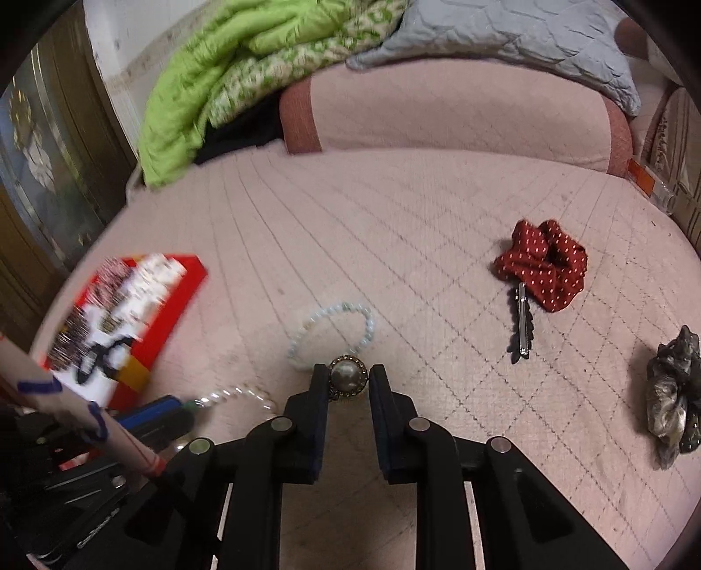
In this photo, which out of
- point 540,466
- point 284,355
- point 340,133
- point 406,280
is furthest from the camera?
point 340,133

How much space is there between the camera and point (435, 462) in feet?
0.201

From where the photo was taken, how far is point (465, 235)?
24.1 centimetres

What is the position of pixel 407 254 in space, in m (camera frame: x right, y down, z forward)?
(0.056, -0.043, 0.237)

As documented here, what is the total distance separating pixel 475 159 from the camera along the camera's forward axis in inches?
13.93

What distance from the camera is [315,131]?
463mm

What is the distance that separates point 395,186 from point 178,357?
1.038ft

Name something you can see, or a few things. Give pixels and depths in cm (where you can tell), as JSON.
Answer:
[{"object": "black hair clip", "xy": [521, 324], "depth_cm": 16.5}, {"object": "round pearl brooch", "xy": [348, 375], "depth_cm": 12.3}, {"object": "red dotted scrunchie", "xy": [543, 265], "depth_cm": 16.6}, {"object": "dark shiny scrunchie", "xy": [670, 390]}]

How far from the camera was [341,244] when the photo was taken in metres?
0.261

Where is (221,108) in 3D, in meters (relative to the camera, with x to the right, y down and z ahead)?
(-0.298, -0.466, 0.470)

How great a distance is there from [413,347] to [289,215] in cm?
22.7

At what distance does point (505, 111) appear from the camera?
32.9 cm

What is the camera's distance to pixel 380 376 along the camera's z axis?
110 millimetres

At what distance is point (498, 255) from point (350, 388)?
187 millimetres

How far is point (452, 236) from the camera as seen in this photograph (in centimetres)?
24.2

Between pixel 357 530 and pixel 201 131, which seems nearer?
pixel 357 530

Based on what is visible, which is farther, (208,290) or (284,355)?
(208,290)

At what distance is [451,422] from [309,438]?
0.104m
